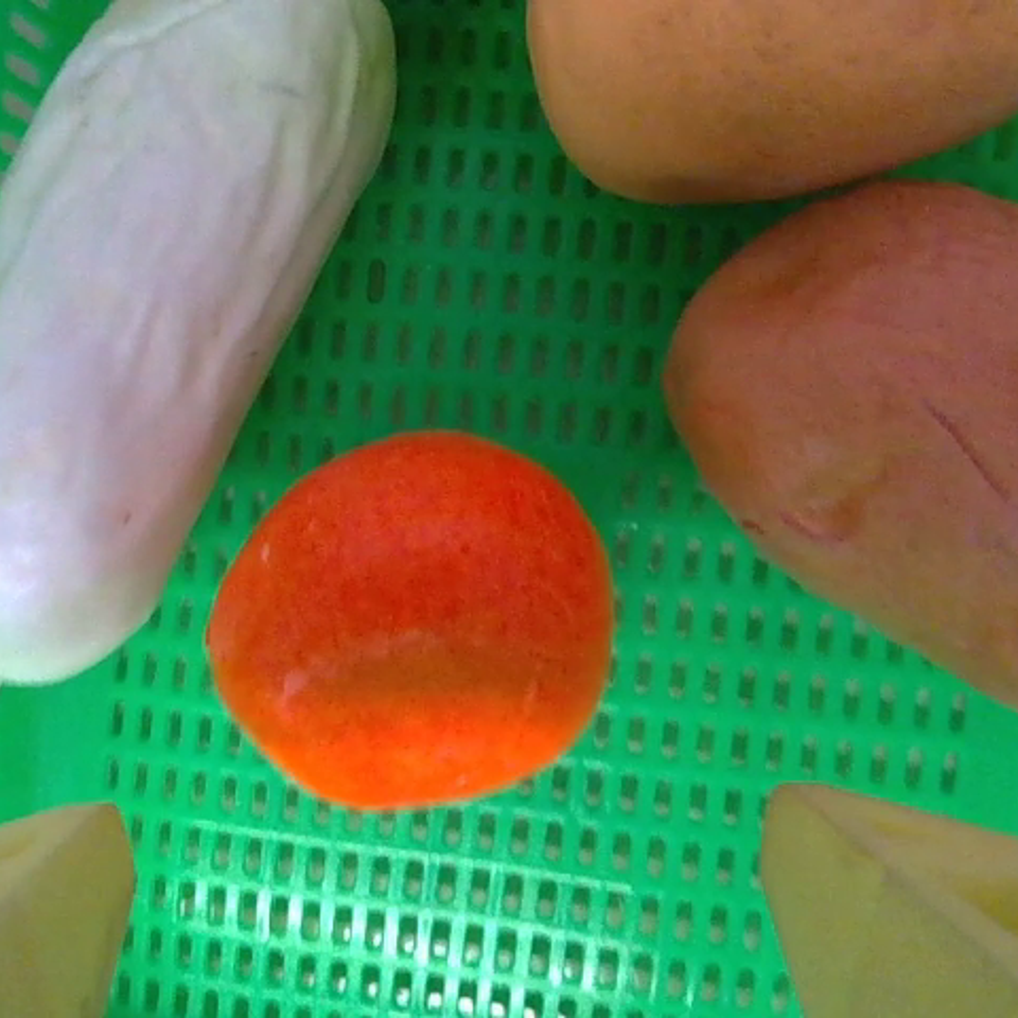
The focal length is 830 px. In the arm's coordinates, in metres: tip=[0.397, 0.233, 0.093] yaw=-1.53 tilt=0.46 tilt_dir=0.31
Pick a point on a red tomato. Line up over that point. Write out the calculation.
Red tomato: pixel (410, 630)
Spot straight below the gripper: (464, 768)
Offset right in the image ≈ -0.005 m
Offset up in the image ≈ 0.021 m
Image right, in the arm's axes = (cos(yaw), sin(yaw)) = (cos(-1.53), sin(-1.53)) = (0.041, -0.999)
Image up, in the arm's axes = (-sin(yaw), cos(yaw)) = (0.999, 0.041)
Move = offset right × image right + offset up × image up = -0.005 × (0.041, -0.999) + 0.021 × (0.999, 0.041) = (0.021, 0.006) m
New position = tip + move = (0.397, 0.233) + (0.021, 0.006) = (0.418, 0.239) m
Length of the move = √(0.021² + 0.006²) = 0.022 m
Lined up to begin with (within 0.02 m)? 0.022 ≥ 0.02, so no
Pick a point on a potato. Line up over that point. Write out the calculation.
Potato: pixel (881, 376)
Spot straight below the gripper: (464, 768)
Offset right in the image ≈ 0.056 m
Offset up in the image ≈ 0.053 m
Image right, in the arm's axes = (cos(yaw), sin(yaw)) = (cos(-1.53), sin(-1.53)) = (0.041, -0.999)
Image up, in the arm's axes = (-sin(yaw), cos(yaw)) = (0.999, 0.041)
Move = offset right × image right + offset up × image up = 0.056 × (0.041, -0.999) + 0.053 × (0.999, 0.041) = (0.055, -0.054) m
New position = tip + move = (0.397, 0.233) + (0.055, -0.054) = (0.452, 0.179) m
Length of the move = √(0.055² + (-0.054)²) = 0.077 m
Lined up to begin with (within 0.02 m)? 0.077 ≥ 0.02, so no
